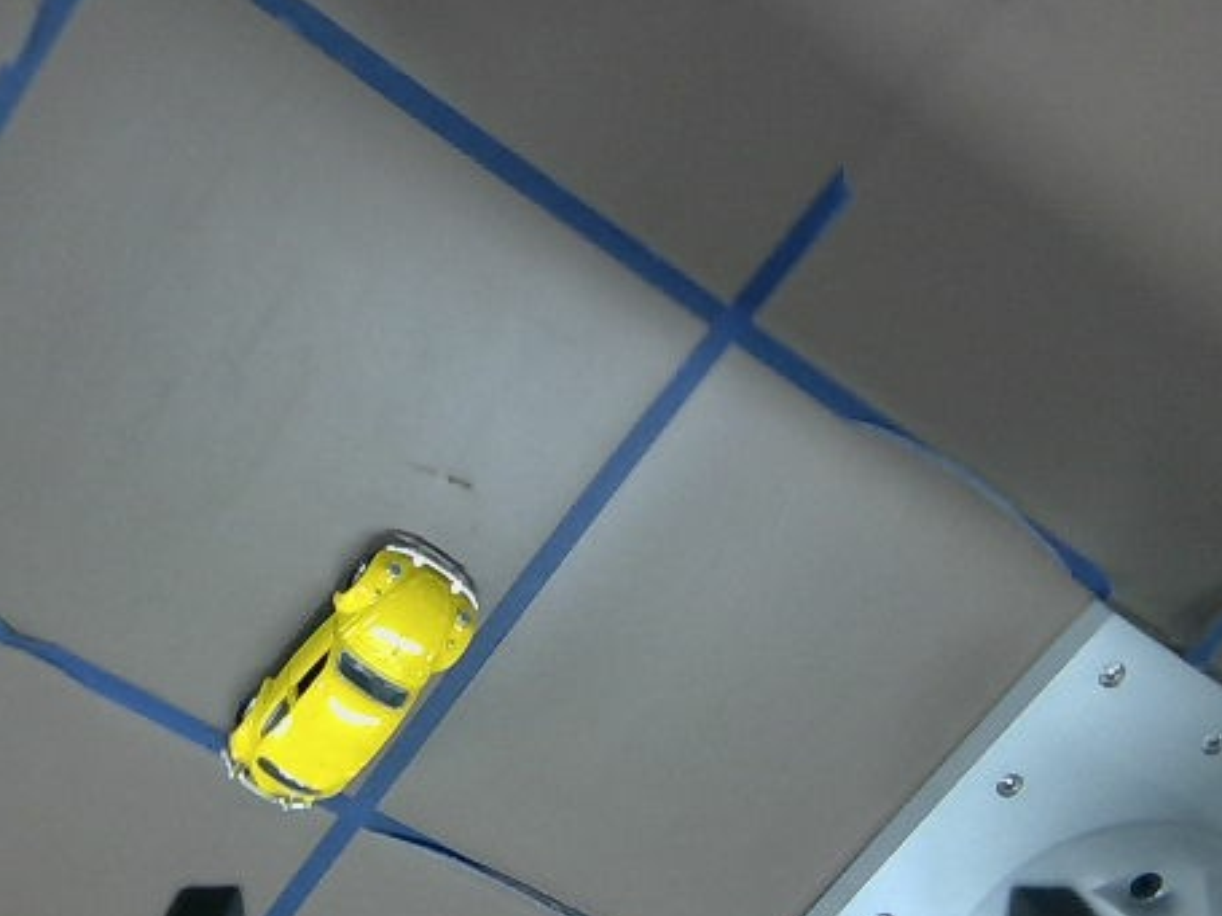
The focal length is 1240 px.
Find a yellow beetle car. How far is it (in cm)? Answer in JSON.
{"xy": [401, 624], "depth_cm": 43.7}
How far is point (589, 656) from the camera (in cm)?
47.9
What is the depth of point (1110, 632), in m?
0.475
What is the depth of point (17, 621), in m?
0.449
